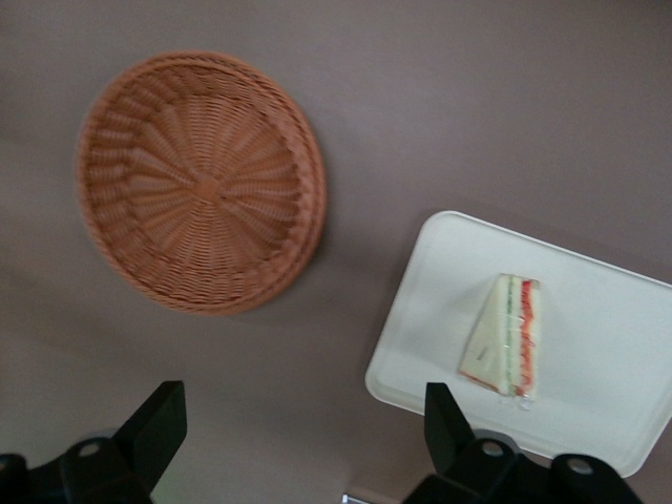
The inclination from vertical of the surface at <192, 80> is 32°.
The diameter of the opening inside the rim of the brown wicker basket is 28 centimetres.
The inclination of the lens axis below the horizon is 77°.
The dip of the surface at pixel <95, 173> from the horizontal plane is 58°.
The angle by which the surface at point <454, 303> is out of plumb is 89°.
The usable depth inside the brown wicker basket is 5 centimetres.
